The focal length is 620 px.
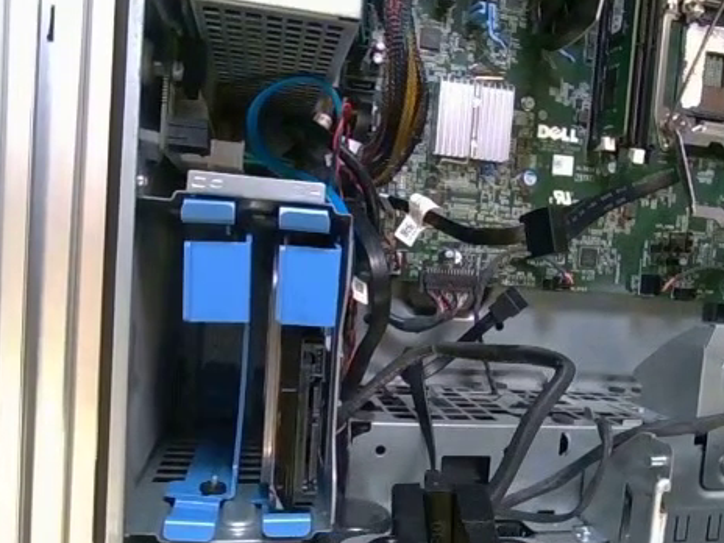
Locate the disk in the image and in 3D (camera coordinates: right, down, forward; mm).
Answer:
(300,400), at (-21, 45, 212)

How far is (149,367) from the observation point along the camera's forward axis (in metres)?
0.241

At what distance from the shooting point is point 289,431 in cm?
21.1

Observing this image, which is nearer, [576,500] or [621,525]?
[621,525]

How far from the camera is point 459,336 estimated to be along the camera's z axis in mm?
355

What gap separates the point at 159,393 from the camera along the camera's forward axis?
0.893 ft

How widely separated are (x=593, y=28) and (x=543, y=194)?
10.0 centimetres

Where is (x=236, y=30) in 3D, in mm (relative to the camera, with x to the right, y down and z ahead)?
(-42, -80, 212)

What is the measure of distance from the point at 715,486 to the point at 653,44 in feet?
0.825

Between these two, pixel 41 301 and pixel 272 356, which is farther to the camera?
pixel 41 301

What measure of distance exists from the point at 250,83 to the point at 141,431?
15.0cm

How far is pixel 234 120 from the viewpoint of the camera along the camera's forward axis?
11.07 inches

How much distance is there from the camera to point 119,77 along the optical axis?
7.18 inches

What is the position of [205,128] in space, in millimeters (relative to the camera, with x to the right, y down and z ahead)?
(-53, -48, 214)

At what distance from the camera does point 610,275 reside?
1.225 ft

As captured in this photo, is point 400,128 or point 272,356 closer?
point 272,356

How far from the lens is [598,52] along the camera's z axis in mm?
362

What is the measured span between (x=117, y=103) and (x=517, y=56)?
0.810 ft
